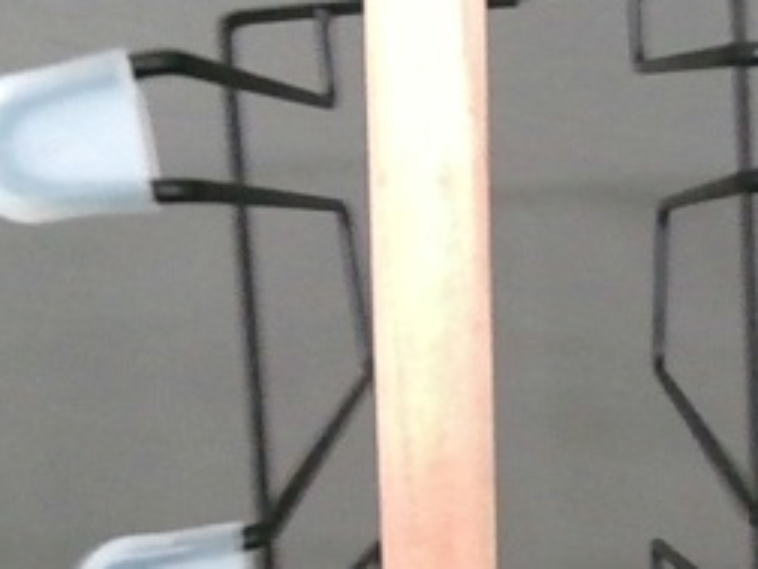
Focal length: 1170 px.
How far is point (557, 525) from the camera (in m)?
0.494
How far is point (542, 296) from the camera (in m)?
0.478
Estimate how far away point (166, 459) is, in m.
0.486
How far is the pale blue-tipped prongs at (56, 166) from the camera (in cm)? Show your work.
Physical size ≈ 2.0 cm
Edges: (40, 68), (65, 220)
Size in the image = √((65 - 40)² + (220 - 68)²) = 154 px
Depth = focal length · physical size / size in the image = 1170 · 2.0 / 154 = 15.2 cm
